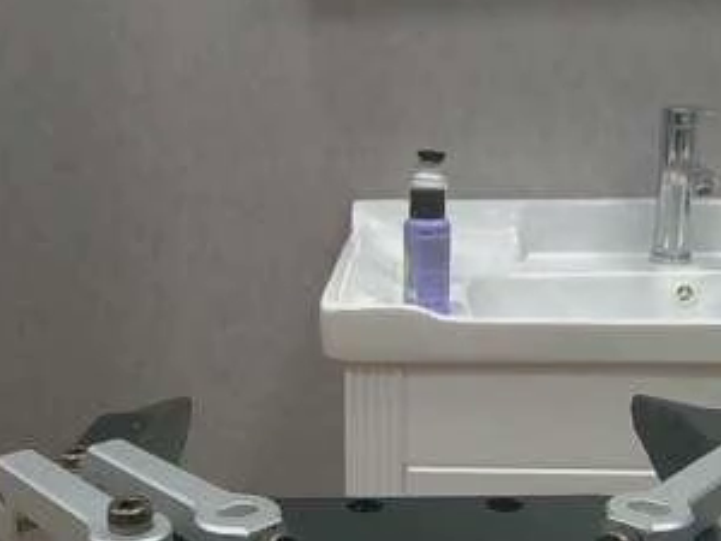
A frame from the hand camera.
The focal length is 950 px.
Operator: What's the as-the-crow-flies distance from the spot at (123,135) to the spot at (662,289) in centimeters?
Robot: 71.2 cm
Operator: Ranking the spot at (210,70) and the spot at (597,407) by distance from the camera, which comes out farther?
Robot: the spot at (210,70)
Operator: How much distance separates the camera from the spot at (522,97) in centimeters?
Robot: 119.0 cm
